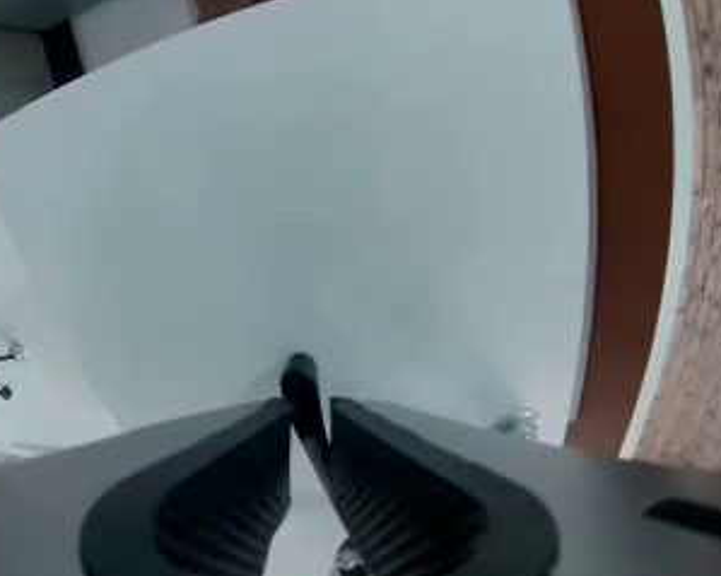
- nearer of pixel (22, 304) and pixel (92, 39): pixel (22, 304)
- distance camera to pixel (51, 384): 269 millimetres
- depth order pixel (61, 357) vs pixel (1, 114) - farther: pixel (1, 114)
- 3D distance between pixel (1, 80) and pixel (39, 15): 155 millimetres
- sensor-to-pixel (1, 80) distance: 410 millimetres
